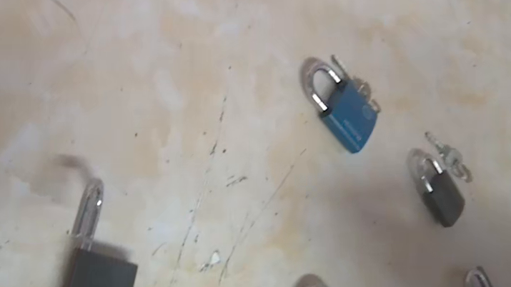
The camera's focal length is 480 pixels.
The padlock at (349, 110) length?
(A) 10 mm (B) 19 mm (C) 64 mm (D) 35 mm
(C)
what's the real distance the lock at (444, 199) to the padlock at (349, 110)
(A) 73 mm (B) 113 mm
(B)
